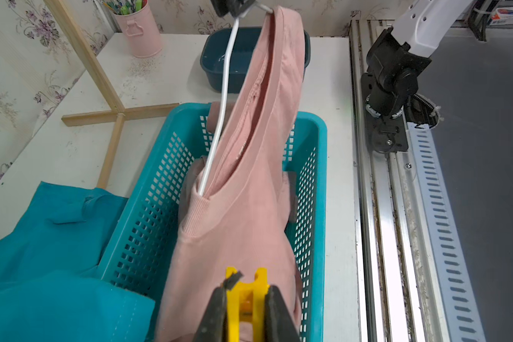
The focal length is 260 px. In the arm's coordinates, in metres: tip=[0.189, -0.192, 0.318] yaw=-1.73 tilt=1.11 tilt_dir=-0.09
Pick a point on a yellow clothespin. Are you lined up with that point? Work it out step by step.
Yellow clothespin: at (232, 324)
Going straight down, the gripper lands at: (250, 301)
Error right in the image ~ -0.006 m
Error up in the image ~ -0.007 m
Image right, in the arm's axes = (cos(yaw), sin(yaw)) = (cos(-1.73), sin(-1.73)) = (-0.159, -0.987)
Image up, in the arm's axes = (-sin(yaw), cos(yaw)) = (0.987, -0.159)
Move = error right * image right + error up * image up = -0.006 * (-0.159, -0.987) + (-0.007) * (0.987, -0.159) = (-0.006, 0.007) m
Goal = tip + move = (0.189, -0.192) + (-0.006, 0.007) = (0.183, -0.185) m
Distance to move = sqrt((-0.006)**2 + 0.007**2) = 0.009 m
Lined up (within 0.02 m)? 0.009 < 0.02, so yes
